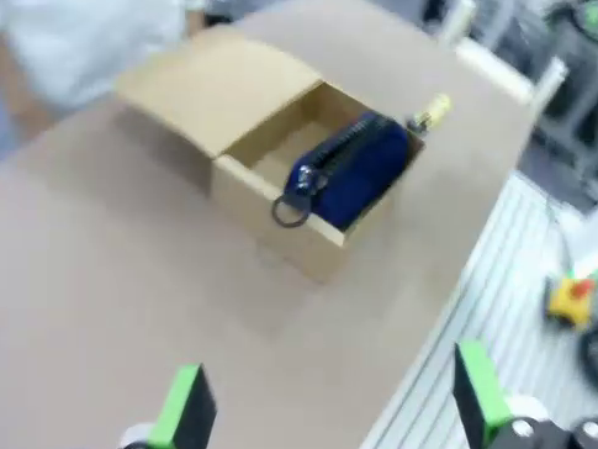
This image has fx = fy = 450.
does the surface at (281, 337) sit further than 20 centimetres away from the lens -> yes
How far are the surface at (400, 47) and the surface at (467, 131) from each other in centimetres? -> about 26.0 centimetres
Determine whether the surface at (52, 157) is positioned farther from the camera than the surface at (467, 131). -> no
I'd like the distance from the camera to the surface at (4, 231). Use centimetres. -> about 48.1 centimetres
